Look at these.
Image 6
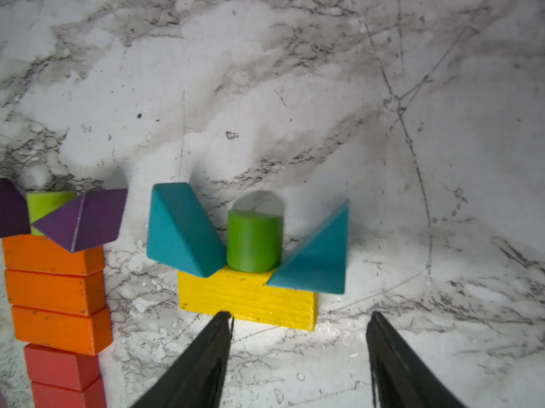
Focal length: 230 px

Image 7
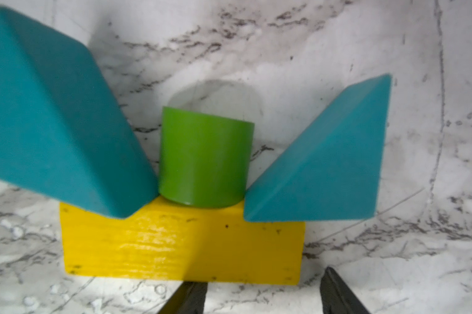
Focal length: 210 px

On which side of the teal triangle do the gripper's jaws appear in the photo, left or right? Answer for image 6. right
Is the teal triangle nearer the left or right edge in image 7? left
